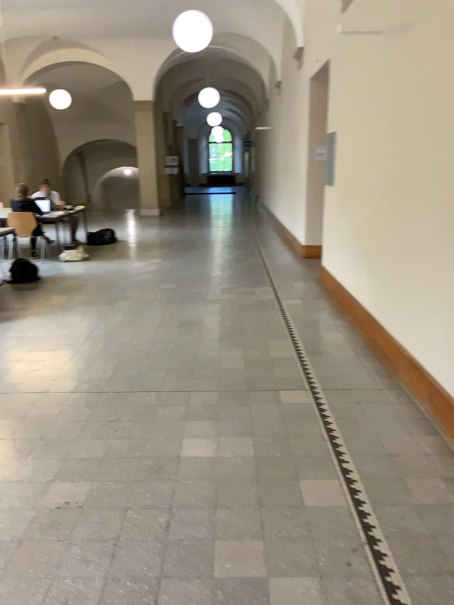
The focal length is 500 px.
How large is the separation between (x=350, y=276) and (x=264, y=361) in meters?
1.48

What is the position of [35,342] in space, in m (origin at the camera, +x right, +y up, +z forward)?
(-1.65, -0.41, 4.36)

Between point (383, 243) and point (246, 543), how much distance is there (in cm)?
251

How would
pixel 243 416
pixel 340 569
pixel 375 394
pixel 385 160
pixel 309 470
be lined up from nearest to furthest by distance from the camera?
pixel 340 569 < pixel 309 470 < pixel 243 416 < pixel 375 394 < pixel 385 160

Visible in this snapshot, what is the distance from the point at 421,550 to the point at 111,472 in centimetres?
145

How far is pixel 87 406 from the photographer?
322cm

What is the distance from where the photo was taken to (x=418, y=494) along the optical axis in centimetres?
233

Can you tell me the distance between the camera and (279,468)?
2561 millimetres

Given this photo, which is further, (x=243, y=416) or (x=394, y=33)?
(x=394, y=33)

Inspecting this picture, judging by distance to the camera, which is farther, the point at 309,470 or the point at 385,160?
the point at 385,160

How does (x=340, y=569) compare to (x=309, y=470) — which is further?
(x=309, y=470)

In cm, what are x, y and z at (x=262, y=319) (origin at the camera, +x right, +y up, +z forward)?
(36, -23, 493)

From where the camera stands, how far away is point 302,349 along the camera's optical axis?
4176 millimetres

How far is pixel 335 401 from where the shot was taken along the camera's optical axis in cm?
326

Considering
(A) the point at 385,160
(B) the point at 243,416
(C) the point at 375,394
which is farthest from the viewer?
(A) the point at 385,160

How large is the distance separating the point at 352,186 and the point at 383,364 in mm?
1784

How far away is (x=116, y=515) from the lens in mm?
2215

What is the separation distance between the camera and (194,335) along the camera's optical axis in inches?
177

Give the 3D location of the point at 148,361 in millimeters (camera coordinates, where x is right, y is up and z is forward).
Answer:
(-602, -514, 3939)

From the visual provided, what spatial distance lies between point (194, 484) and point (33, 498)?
75 cm

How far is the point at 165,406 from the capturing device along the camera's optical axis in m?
3.22

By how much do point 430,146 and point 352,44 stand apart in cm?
219

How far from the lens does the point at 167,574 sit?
1907mm
